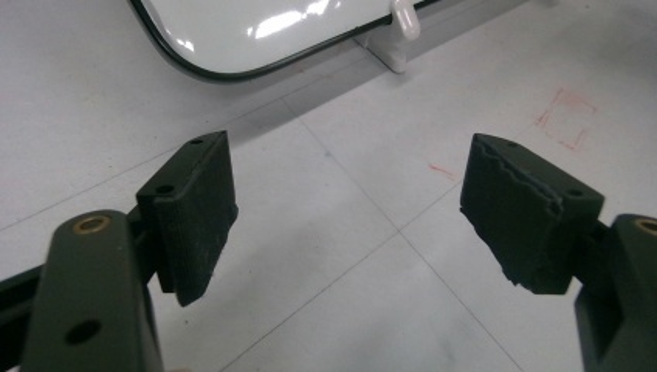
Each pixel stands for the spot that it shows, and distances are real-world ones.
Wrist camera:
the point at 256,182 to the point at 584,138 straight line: 18.5 cm.
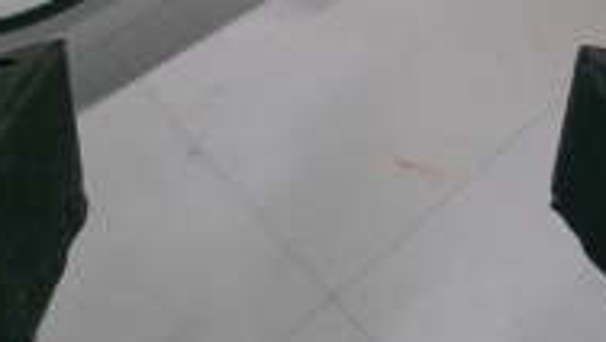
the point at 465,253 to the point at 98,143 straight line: 9.4 cm.
